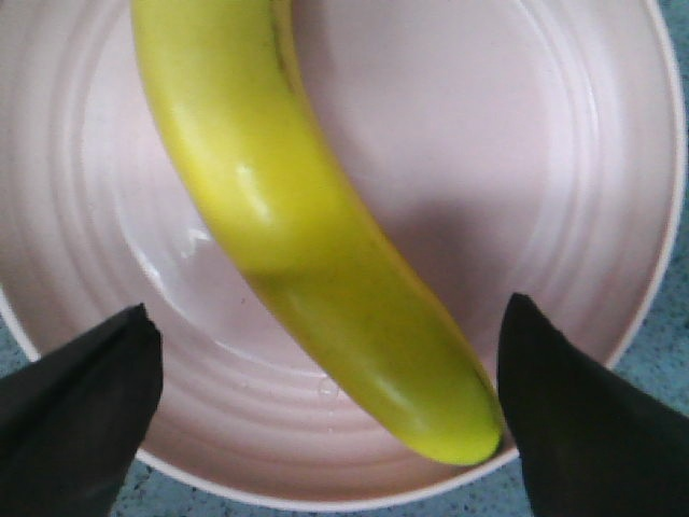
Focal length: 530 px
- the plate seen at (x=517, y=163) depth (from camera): 17 centimetres
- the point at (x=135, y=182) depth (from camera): 16 centimetres
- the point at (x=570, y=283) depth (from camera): 17 centimetres
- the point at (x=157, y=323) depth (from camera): 16 centimetres
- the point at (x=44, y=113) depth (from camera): 14 centimetres
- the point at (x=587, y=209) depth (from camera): 17 centimetres
